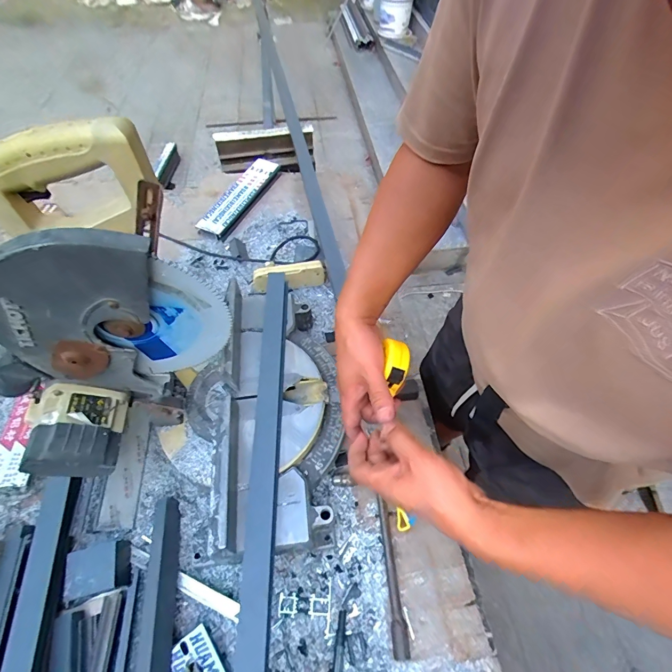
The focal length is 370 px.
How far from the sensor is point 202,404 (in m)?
0.634

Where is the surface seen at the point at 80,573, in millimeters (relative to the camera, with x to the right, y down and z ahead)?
(-367, 341, 537)

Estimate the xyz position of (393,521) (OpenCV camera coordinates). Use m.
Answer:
(0.094, 0.304, 0.611)

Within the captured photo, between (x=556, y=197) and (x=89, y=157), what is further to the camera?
(x=89, y=157)

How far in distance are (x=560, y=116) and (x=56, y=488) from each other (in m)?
0.805

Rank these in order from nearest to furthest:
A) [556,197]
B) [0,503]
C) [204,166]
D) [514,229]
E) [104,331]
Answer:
[556,197]
[514,229]
[104,331]
[0,503]
[204,166]

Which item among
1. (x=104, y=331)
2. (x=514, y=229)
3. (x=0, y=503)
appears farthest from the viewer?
(x=0, y=503)

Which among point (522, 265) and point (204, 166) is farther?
point (204, 166)

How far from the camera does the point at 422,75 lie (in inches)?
14.79

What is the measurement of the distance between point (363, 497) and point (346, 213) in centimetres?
74.2

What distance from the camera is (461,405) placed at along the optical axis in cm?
67.3

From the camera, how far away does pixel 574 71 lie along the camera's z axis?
0.686 feet

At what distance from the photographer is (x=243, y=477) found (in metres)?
0.580

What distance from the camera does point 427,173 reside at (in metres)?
0.443

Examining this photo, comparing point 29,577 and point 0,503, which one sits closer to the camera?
point 29,577

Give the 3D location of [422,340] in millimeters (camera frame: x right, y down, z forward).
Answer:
(402, 19, 1743)

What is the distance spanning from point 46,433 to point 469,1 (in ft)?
2.070

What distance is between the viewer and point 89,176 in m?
0.380

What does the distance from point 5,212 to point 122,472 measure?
0.414 meters

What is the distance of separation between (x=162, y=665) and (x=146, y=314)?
47.6 cm

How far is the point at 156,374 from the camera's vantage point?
1.808ft

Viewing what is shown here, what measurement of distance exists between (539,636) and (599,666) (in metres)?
0.155

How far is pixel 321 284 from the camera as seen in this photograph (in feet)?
2.954
